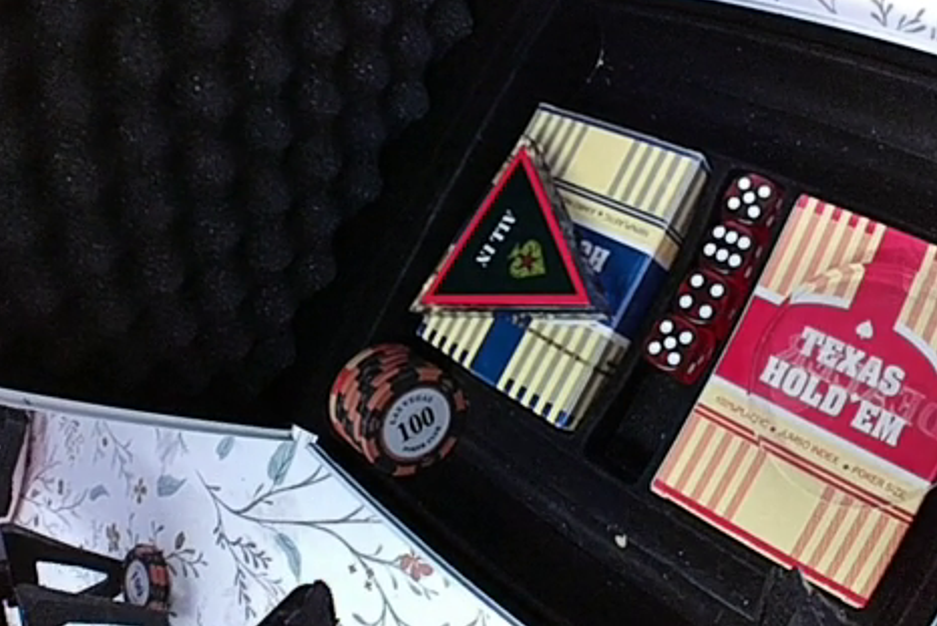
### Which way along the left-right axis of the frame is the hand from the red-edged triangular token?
Right.

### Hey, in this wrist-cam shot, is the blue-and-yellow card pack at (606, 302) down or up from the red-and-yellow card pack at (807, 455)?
Up.

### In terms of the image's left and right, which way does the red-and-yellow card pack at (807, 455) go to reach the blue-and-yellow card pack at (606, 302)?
Left.

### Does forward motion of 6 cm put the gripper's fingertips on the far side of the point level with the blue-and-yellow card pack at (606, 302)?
No.

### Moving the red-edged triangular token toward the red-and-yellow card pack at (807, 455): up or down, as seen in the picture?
Down.

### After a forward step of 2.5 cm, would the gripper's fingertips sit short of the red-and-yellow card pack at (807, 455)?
Yes.

